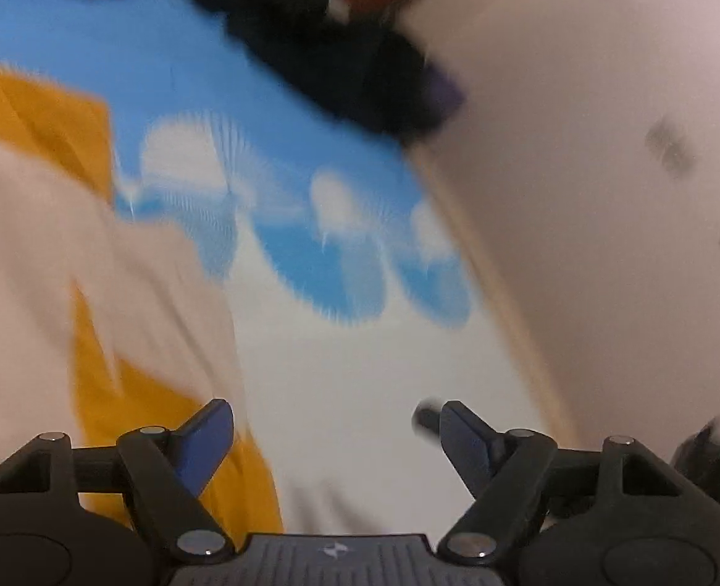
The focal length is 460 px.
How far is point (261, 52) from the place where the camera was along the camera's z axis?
807 mm

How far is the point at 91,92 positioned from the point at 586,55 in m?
1.33

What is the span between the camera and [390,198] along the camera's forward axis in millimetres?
905

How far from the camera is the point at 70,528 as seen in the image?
5.4 centimetres

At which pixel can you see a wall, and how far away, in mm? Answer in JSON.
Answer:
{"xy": [661, 132], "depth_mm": 1031}

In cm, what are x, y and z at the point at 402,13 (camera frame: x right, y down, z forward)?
(15.0, -93.4, 132.8)

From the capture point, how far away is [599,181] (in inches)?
45.28

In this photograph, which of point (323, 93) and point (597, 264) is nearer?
point (323, 93)

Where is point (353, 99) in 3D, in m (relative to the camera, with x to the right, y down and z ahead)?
(-0.011, -0.409, 0.911)

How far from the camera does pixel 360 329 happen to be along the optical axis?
590mm

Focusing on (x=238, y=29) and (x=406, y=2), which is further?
(x=406, y=2)

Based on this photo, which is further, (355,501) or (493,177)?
(493,177)

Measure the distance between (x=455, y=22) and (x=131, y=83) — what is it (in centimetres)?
127.2

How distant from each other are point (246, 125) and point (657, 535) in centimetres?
71.6

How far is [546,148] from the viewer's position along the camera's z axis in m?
1.24

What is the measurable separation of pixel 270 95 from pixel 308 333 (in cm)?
50.4

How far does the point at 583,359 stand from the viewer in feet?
3.83

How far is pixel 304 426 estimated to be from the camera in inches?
16.98
